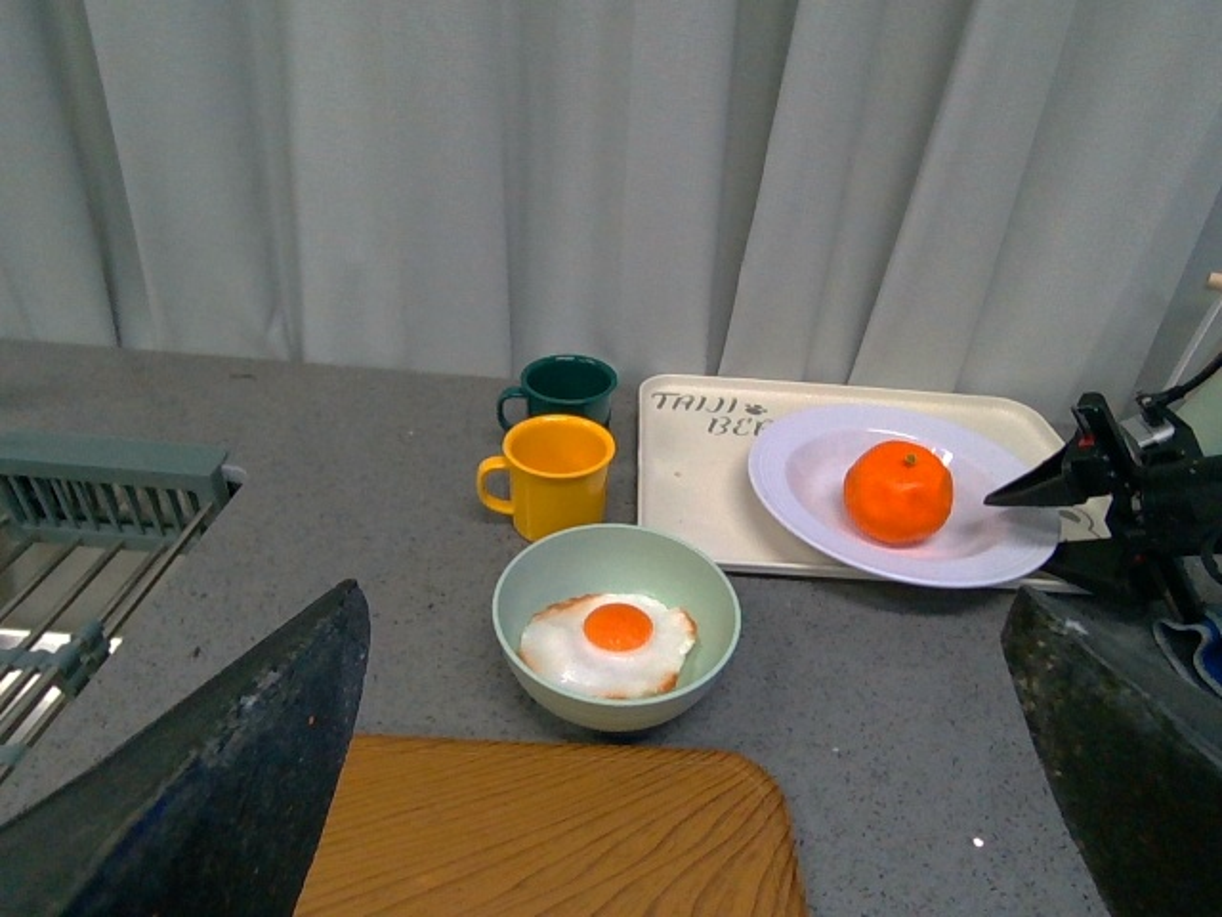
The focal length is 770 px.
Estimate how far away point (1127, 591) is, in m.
0.49
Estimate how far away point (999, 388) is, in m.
0.72
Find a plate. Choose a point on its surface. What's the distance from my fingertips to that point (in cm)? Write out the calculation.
Where the fingertips would meet: pixel (686, 608), depth ≈ 10.2 cm
Plate: pixel (986, 545), depth ≈ 55.3 cm
Forward = object depth − fingertip depth = 55.3 − 10.2 = 45.1 cm
Right of the fingertips ≈ 26.4 cm
Down from the fingertips ≈ 3.7 cm
Straight-line distance = √(forward² + right² + down²) = √(45.1² + 26.4² + 3.7²) = 52.4 cm
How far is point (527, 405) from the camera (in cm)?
58.9
